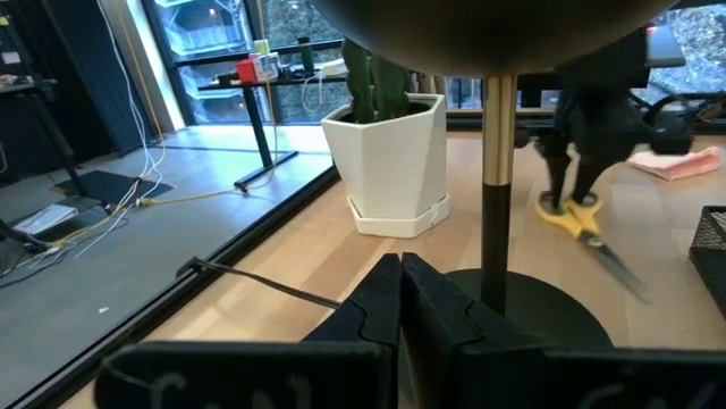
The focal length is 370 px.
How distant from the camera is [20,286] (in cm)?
210.3

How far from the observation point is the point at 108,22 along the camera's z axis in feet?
12.423

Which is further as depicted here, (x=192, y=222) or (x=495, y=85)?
(x=192, y=222)

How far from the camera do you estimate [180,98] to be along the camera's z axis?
447.0 cm

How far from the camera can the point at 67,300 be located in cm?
191.8

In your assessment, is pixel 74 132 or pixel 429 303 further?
pixel 74 132

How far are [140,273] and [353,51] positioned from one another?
216.8 cm

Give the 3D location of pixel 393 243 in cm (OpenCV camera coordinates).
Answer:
(3.1, 4.1, 42.4)

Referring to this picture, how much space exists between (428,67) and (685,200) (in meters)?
0.448

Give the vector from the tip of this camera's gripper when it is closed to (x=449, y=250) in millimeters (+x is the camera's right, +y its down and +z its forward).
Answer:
(80, 27, 290)

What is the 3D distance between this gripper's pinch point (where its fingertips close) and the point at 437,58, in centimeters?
8.2

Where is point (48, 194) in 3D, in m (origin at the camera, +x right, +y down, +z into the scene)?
(-2.834, -0.114, 3.232)

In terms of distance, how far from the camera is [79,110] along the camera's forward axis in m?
3.736

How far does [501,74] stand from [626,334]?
0.242m

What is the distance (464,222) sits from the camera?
44.9 cm

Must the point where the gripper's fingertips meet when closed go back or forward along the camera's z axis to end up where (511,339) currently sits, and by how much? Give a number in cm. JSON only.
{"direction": "back", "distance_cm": 5.1}

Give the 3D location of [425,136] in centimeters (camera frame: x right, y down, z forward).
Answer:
(6.1, -7.3, 37.8)

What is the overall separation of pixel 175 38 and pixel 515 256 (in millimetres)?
4721

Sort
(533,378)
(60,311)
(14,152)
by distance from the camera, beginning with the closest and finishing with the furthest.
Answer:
(533,378) → (60,311) → (14,152)

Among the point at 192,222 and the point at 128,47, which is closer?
the point at 192,222

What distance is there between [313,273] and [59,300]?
2.238 meters

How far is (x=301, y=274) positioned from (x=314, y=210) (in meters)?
0.149

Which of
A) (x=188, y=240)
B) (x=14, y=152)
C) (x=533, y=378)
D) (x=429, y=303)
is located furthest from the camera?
(x=14, y=152)

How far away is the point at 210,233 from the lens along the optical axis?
7.780ft

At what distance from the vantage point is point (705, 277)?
31.0 cm

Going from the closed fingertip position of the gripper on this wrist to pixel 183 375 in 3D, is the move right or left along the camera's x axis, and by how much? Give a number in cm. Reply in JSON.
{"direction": "left", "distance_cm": 2.8}

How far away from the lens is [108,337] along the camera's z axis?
315 millimetres
